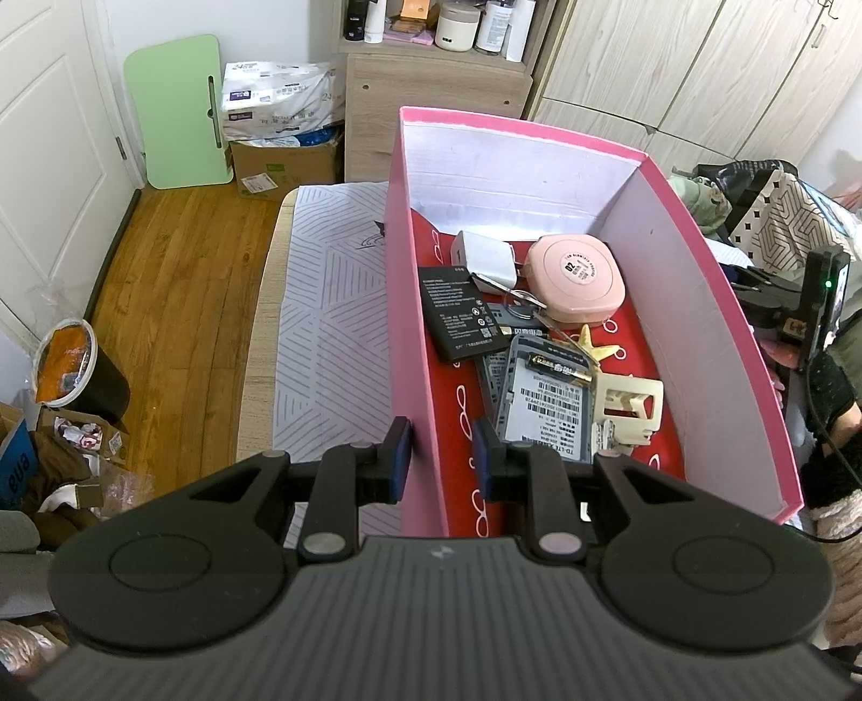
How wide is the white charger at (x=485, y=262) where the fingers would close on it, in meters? 0.049 meters, roughly.
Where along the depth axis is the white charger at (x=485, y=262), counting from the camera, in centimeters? That's 28.2 centimeters.
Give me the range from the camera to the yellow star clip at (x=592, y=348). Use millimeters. That's 277 millimeters.
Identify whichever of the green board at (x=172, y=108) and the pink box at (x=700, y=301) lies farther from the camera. The green board is the farther one.
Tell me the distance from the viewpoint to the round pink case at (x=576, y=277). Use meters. Close to 0.286 meters.
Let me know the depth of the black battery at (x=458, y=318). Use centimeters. Its depth is about 24.4 centimeters.
